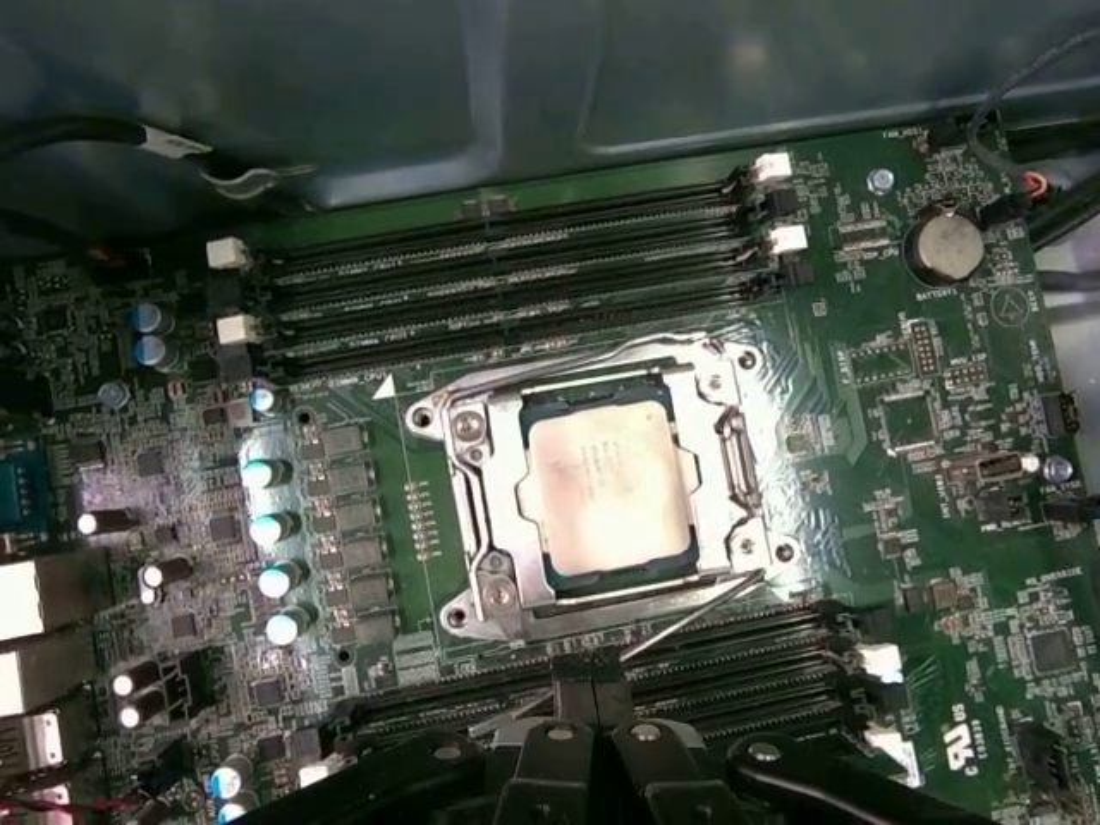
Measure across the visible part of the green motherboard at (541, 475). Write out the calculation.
Real span ~ 29.5 cm
Edges: (48, 475), (1078, 475)
Apparent span = 1078 - 48 = 1030 px
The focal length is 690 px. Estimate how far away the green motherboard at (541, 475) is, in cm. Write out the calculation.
Distance = focal length * real span / apparent span = 690 * 29.5 / 1030 = 19.8 cm
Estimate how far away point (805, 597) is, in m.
0.194
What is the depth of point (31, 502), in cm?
17.8
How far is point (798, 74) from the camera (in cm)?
16.8
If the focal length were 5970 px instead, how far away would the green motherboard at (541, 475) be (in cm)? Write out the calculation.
Distance = focal length * real span / apparent span = 5970 * 29.5 / 1030 = 171.0 cm
